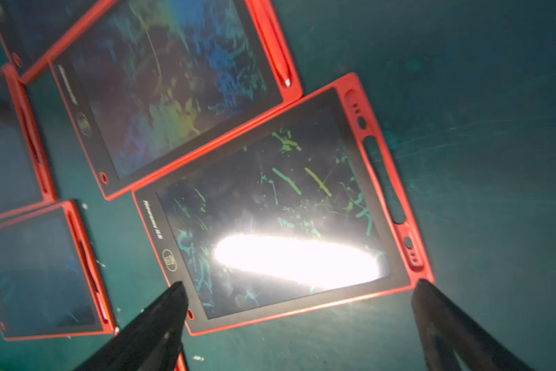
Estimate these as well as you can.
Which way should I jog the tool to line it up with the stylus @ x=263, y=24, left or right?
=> Left.
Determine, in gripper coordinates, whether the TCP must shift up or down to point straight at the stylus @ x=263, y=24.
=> Up.
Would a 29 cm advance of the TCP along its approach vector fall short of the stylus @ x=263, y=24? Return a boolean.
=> False
